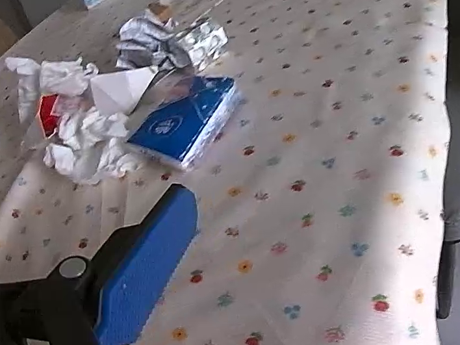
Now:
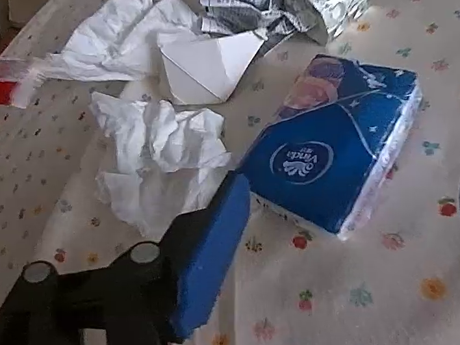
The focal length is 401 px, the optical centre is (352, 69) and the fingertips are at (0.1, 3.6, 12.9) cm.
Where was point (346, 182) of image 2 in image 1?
[187, 134]
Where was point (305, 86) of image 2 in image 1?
[173, 91]
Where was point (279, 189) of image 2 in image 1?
[152, 141]
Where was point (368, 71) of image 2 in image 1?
[208, 80]
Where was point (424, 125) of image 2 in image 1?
[242, 111]
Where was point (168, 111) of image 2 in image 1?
[93, 109]
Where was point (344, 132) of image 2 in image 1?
[189, 109]
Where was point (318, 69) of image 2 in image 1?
[181, 82]
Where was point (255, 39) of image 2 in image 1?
[150, 72]
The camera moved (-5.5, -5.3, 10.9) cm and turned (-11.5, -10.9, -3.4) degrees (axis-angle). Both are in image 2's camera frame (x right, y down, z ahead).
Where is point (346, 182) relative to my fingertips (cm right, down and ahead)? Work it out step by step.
In image 1: (187, 134)
Lens distortion: significant, but it mostly cancels in the depth
Without the rotation = (187, 134) rotated by (11.5, 10.9, 3.4) degrees = (271, 44)
Disparity in y = 44 - 182 = -138 px
Pixels from centre = 44 - 69 = -25 px
Depth = (focal length * move down - pixels from centre * move ahead) / disparity = (401 * (-5.3) - (-25) * 10.9) / (-138) = (-2125.3 - (-272.5)) / (-138) = -1852.8 / (-138) = 13.4 cm
Right of the camera = (x - centre x) * depth / focal length = (346 - 352) * 13.4 / 401 = -0.2 cm
Down from the camera = (y - centre y) * depth / focal length = (182 - 69) * 13.4 / 401 = 3.8 cm
From the fingertips = (right, down, depth) - fingertips = (-0.2, 3.8, 13.4) - (0.1, 3.6, 12.9) = (-0.3, 0.2, 0.5) cm
Between the fingers? yes
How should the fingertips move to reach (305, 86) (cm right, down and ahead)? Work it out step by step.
In image 1: (173, 91)
Lens distortion: significant, but it mostly cancels in the depth
Without the rotation = (173, 91) rotated by (11.5, 10.9, 3.4) degrees = (258, 3)
Disparity in y = 3 - 86 = -83 px
Pixels from centre = 3 - 69 = -66 px
Depth = (focal length * move down - pixels from centre * move ahead) / disparity = (401 * (-5.3) - (-66) * 10.9) / (-83) = (-2125.3 - (-719.4)) / (-83) = -1405.9 / (-83) = 16.9 cm
Right of the camera = (x - centre x) * depth / focal length = (305 - 352) * 16.9 / 401 = -2.0 cm
Down from the camera = (y - centre y) * depth / focal length = (86 - 69) * 16.9 / 401 = 0.7 cm
From the fingertips = (right, down, depth) - fingertips = (-2.0, 0.7, 16.9) - (0.1, 3.6, 12.9) = (-2.1, -2.9, 4.0) cm
Between the fingers? no
